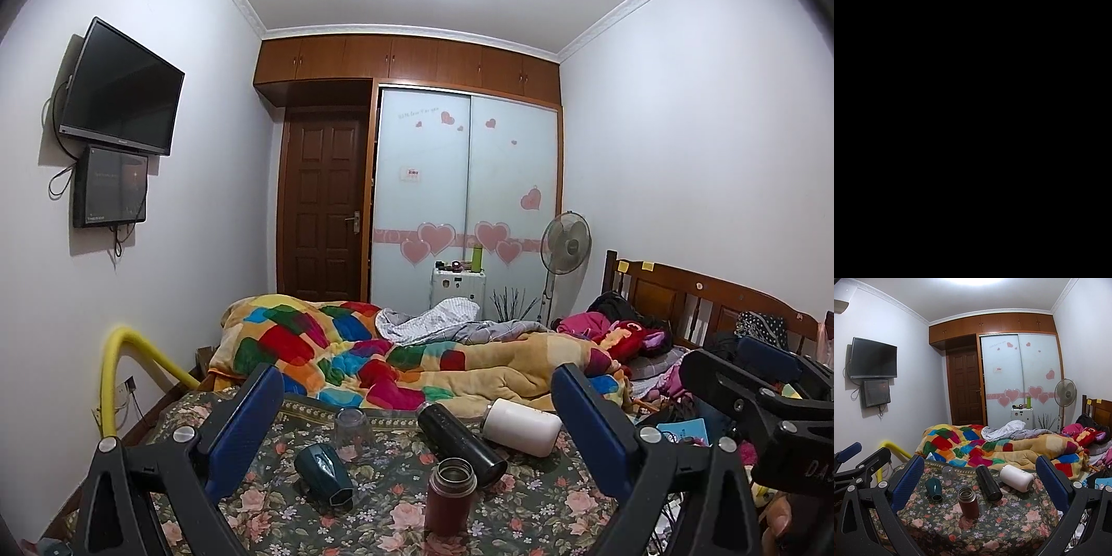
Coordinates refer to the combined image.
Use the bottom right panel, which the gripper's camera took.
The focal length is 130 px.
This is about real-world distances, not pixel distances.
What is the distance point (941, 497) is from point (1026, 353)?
2.383m

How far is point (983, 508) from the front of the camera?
1.309 feet

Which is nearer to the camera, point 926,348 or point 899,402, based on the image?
point 899,402

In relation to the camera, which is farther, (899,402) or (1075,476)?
(899,402)

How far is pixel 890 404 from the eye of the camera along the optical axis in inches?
57.29

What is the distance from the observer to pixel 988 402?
2383 mm

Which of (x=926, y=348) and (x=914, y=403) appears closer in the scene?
(x=914, y=403)

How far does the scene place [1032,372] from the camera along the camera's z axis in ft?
6.778

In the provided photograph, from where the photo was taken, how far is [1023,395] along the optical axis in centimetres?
219.7

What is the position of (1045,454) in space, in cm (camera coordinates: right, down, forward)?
(47.3, 24.5, 74.2)

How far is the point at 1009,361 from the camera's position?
83.85 inches

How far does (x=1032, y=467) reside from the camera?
2.329 feet

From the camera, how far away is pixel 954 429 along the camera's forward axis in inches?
50.32

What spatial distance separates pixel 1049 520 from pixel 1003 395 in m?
2.158

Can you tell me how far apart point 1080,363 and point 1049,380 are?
75.0cm

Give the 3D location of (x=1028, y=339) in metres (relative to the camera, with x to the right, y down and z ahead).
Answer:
(0.984, -1.400, 1.932)

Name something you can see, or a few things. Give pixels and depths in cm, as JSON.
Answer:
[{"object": "patchwork quilt", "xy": [961, 444], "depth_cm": 115.9}, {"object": "black tumbler", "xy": [989, 483], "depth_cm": 46.1}]

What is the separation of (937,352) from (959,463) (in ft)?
8.866
